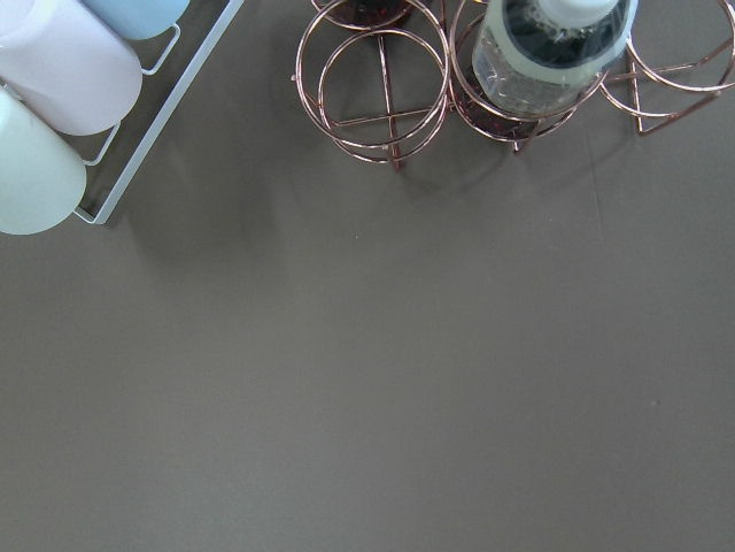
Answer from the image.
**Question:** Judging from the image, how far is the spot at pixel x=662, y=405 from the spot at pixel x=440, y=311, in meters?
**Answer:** About 0.177 m.

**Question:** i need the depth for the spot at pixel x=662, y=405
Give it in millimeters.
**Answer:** About 395 mm.

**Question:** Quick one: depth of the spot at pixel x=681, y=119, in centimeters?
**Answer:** About 38.0 cm.

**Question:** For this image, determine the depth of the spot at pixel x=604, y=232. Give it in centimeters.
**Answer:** About 39.3 cm.

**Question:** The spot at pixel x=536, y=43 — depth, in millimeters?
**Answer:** About 232 mm.

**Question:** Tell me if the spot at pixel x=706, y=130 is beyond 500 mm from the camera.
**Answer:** No.

